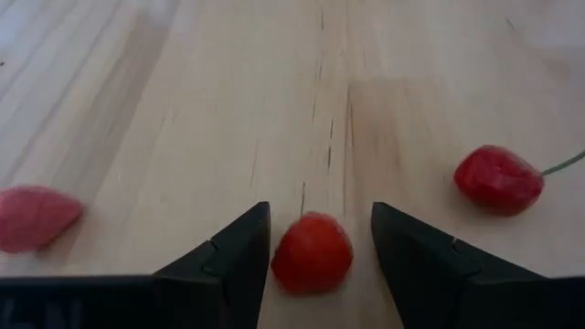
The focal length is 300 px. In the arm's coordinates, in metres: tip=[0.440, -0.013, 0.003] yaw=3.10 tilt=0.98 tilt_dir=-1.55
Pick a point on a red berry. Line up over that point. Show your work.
Red berry: pixel (313, 254)
Spot straight below the gripper: (321, 218)
Offset right in the picture ≈ -0.003 m
Offset up in the picture ≈ -0.016 m
Picture right, in the arm's axes = (cos(yaw), sin(yaw)) = (cos(3.10), sin(3.10)) = (-0.999, 0.042)
Picture up, in the arm's axes = (-sin(yaw), cos(yaw)) = (-0.042, -0.999)
Move = offset right · picture right + offset up · picture up = -0.003 · (-0.999, 0.042) + (-0.016) · (-0.042, -0.999) = (0.004, 0.016) m
New position = tip + move = (0.440, -0.013) + (0.004, 0.016) = (0.444, 0.003) m
Length of the move = √(0.004² + 0.016²) = 0.016 m
Lined up already (within 0.02 m)? 0.016 < 0.02, so yes
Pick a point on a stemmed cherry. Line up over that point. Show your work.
Stemmed cherry: pixel (498, 178)
Spot straight below the gripper: (321, 218)
Offset right in the picture ≈ 0.059 m
Offset up in the picture ≈ 0.005 m
Picture right, in the arm's axes = (cos(yaw), sin(yaw)) = (cos(3.10), sin(3.10)) = (-0.999, 0.042)
Picture up, in the arm's axes = (-sin(yaw), cos(yaw)) = (-0.042, -0.999)
Move = offset right · picture right + offset up · picture up = 0.059 · (-0.999, 0.042) + 0.005 · (-0.042, -0.999) = (-0.059, -0.003) m
New position = tip + move = (0.440, -0.013) + (-0.059, -0.003) = (0.381, -0.016) m
Length of the move = √((-0.059)² + (-0.003)²) = 0.059 m
Lined up already (within 0.02 m)? 0.059 ≥ 0.02, so no
